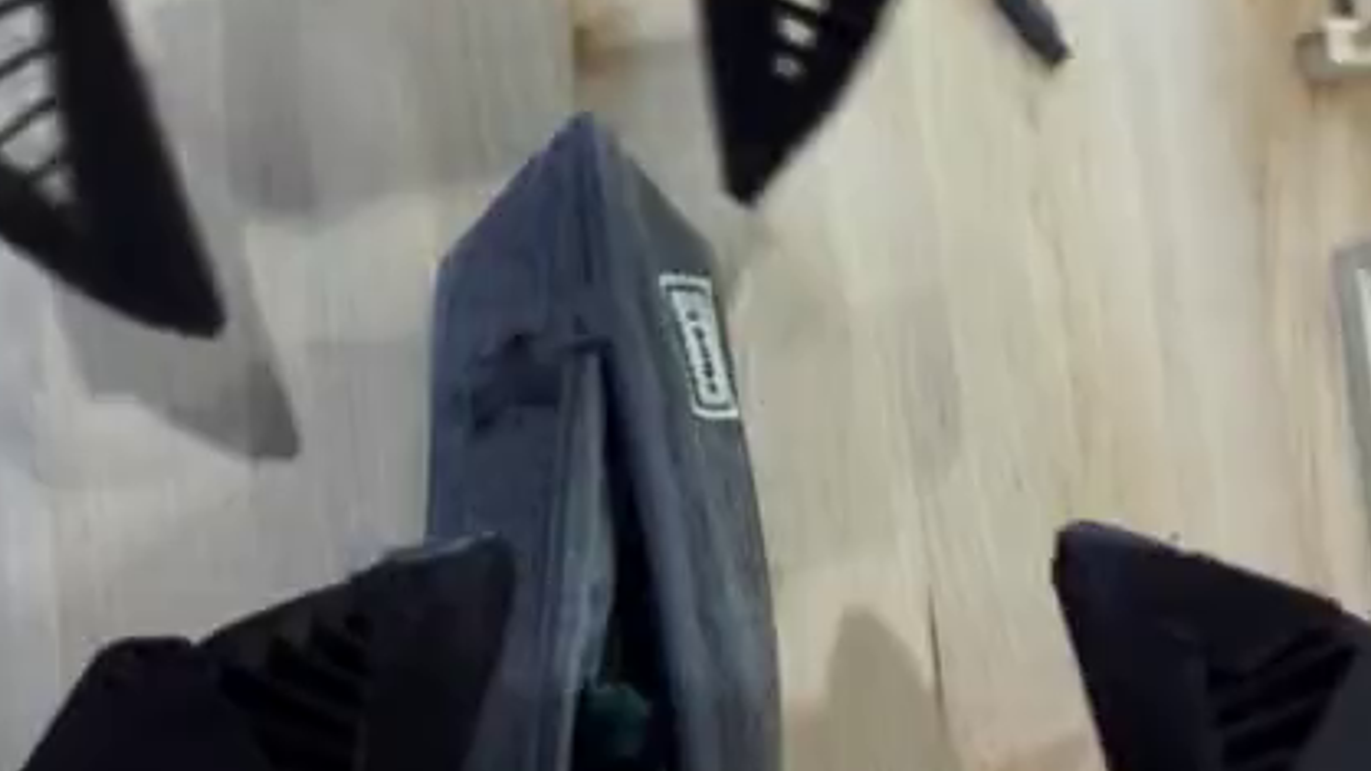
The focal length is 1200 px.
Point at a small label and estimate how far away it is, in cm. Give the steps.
Position in the image: (687, 293)
Endpoints: (683, 275), (719, 419)
Size in pixels = √((719 − 683)² + (419 − 275)²) = 148 px
Real size ≈ 3.5 cm
Depth = focal length × real size / size in pixels = 1200 × 3.5 / 148 = 28.4 cm
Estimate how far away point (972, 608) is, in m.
0.358
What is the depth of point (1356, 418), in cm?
40.7
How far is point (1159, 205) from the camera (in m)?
0.394
